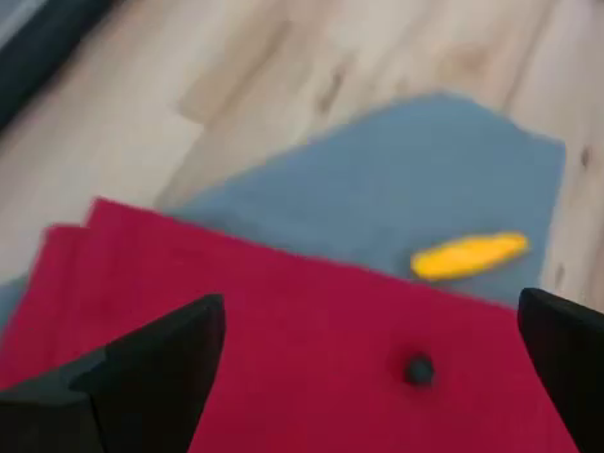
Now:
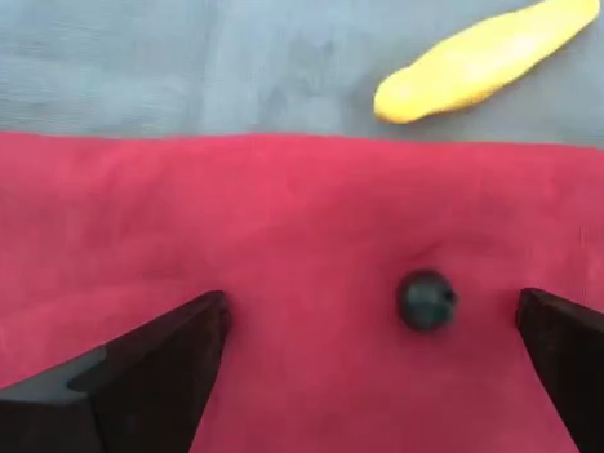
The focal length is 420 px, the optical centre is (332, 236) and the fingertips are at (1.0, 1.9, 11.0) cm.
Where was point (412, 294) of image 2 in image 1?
[414, 365]
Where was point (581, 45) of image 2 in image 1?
[519, 260]
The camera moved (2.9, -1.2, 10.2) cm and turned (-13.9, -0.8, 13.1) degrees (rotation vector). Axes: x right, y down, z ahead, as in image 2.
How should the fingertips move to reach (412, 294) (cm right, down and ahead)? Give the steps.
Match in image 1: (414, 365)
Lens distortion: small
With the camera's turn undone = (414, 365) rotated by (13.9, 0.8, -13.1) degrees = (432, 239)
Parallax in y = 239 - 294 = -55 px
Pixels from centre = 239 - 236 = 3 px
Depth = (focal length · move down - pixels from centre · move ahead) / parallax = (420 · (-1.2) - 3 · 10.2) / (-55) = (-504 - 30.6) / (-55) = -534.6 / (-55) = 9.7 cm
Right of the camera = (x - centre x) · depth / focal length = (412 - 332) · 9.7 / 420 = 1.8 cm
Down from the camera = (y - centre y) · depth / focal length = (294 - 236) · 9.7 / 420 = 1.3 cm
From the fingertips = (right, down, depth) - fingertips = (1.8, 1.3, 9.7) - (1.0, 1.9, 11.0) = (0.8, -0.6, -1.3) cm
Would closing now pinch that exact spot? yes
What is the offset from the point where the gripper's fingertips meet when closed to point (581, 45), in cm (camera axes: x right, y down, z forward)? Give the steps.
Match in image 1: (519, 260)
Lens distortion: small
With the camera's turn undone = (519, 260) rotated by (13.9, 0.8, -13.1) degrees = (520, 112)
Parallax in y = 112 - 45 = 67 px
Pixels from centre = 112 - 236 = -124 px
Depth = (focal length · move down - pixels from centre · move ahead) / parallax = (420 · (-1.2) - (-124) · 10.2) / 67 = (-504 - (-1264.8)) / 67 = 760.8 / 67 = 11.4 cm
Right of the camera = (x - centre x) · depth / focal length = (581 - 332) · 11.4 / 420 = 6.8 cm
Down from the camera = (y - centre y) · depth / focal length = (45 - 236) · 11.4 / 420 = -5.2 cm
From the fingertips = (right, down, depth) - fingertips = (6.8, -5.2, 11.4) - (1.0, 1.9, 11.0) = (5.8, -7.1, 0.4) cm
Would closing now pinch that exact spot? no
